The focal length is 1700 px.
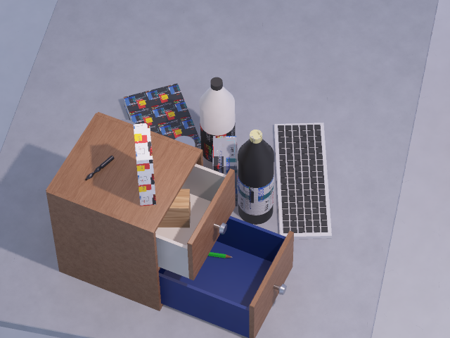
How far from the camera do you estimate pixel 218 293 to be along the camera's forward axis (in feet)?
13.541

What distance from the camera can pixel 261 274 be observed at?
13.648ft

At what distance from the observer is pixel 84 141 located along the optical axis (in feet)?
13.142

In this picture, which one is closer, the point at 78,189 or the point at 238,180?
the point at 78,189

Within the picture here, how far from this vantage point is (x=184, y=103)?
4.457 m

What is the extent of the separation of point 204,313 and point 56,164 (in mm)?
617

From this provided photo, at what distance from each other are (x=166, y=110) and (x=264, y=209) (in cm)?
41.9

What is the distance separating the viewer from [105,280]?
13.511 ft

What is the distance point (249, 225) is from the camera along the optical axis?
4.102 m

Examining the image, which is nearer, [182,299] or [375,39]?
[182,299]

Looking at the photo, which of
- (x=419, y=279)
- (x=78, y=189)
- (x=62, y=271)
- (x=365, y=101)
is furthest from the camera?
(x=419, y=279)

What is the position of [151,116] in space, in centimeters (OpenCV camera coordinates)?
(-19.2, -13.7, 443.3)

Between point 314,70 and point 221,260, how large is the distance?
66.9cm

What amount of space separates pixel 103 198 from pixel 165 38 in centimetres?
85.2

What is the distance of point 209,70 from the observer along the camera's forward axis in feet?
14.986

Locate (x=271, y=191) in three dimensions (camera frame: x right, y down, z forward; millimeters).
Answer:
(115, 56, 4193)

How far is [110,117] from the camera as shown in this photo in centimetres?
404.7

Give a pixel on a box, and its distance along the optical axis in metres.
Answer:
(145, 164), 3.767 metres

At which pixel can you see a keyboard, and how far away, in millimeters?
[302, 180], 4326 millimeters
